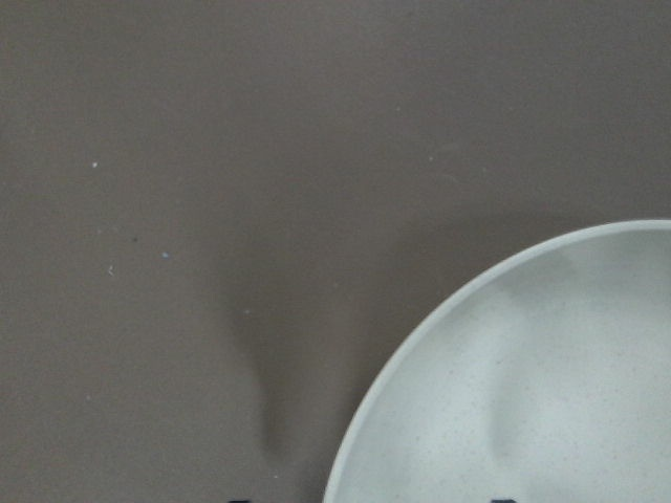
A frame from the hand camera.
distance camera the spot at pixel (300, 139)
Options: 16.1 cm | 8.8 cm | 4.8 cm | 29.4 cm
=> 16.1 cm
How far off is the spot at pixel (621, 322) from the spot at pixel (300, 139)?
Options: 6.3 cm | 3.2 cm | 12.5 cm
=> 12.5 cm
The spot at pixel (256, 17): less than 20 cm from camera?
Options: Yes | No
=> Yes
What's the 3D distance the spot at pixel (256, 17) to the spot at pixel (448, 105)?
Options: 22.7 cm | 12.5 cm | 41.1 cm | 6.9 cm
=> 6.9 cm
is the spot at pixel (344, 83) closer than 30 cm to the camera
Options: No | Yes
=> Yes
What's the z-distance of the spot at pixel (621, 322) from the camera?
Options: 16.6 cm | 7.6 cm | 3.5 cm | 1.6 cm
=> 16.6 cm
